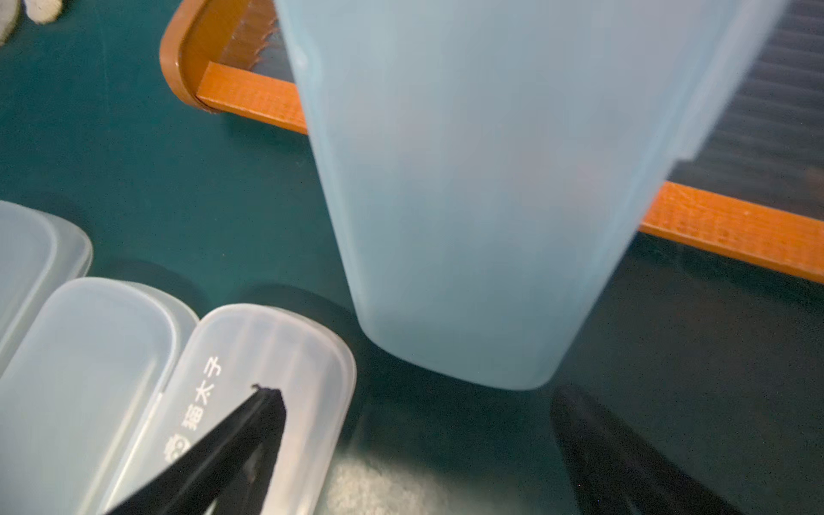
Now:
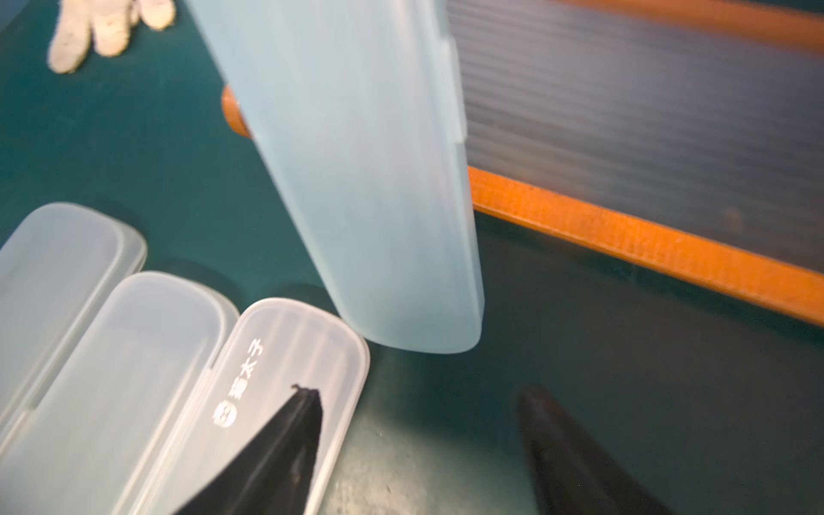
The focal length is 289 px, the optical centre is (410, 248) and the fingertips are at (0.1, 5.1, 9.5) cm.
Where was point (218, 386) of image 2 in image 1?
[170, 415]
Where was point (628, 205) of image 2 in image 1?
[683, 173]
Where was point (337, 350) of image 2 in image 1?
[315, 368]
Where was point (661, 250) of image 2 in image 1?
[723, 227]
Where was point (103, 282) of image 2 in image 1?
[35, 290]
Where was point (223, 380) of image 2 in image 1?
[176, 407]
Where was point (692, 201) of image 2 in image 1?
[764, 162]
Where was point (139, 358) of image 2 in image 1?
[78, 381]
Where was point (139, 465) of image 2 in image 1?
[79, 511]
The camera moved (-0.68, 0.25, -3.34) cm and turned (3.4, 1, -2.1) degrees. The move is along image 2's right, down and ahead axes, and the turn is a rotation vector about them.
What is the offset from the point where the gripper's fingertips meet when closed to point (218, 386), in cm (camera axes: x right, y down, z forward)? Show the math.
Match in image 1: (170, 415)
Lens distortion: small
With the camera's turn undone = (170, 415) rotated by (-3.4, -1, 2.1) degrees = (146, 432)
Shift in x = 146 - 218 = -72 px
Pixels from centre = 146 - 410 = -264 px
Depth = (focal length * move right - pixels from centre * move ahead) / shift = (289 * (-0.68) - (-264) * (-3.34)) / (-72) = (-196.52 - 881.76) / (-72) = -1078.28 / (-72) = 15.0 cm
Right of the camera ~ -10.0 cm
Down from the camera ~ 6.7 cm
Offset = (right, down, depth) - fingertips = (-10.0, 6.7, 15.0) - (0.1, 5.1, 9.5) = (-10.1, 1.6, 5.5) cm
Between the fingers? no
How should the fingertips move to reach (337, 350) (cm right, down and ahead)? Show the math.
Match in image 1: (315, 368)
Lens distortion: small
With the camera's turn undone = (315, 368) rotated by (-3.4, -1, 2.1) degrees = (302, 386)
Shift in y = 386 - 350 = 36 px
Pixels from centre = 386 - 248 = 138 px
Depth = (focal length * move down - pixels from centre * move ahead) / shift = (289 * 0.25 - 138 * (-3.34)) / 36 = (72.25 - (-460.92)) / 36 = 533.17 / 36 = 14.8 cm
Right of the camera ~ -3.7 cm
Down from the camera ~ 4.9 cm
Offset = (right, down, depth) - fingertips = (-3.7, 4.9, 14.8) - (0.1, 5.1, 9.5) = (-3.8, -0.2, 5.3) cm
Between the fingers? no
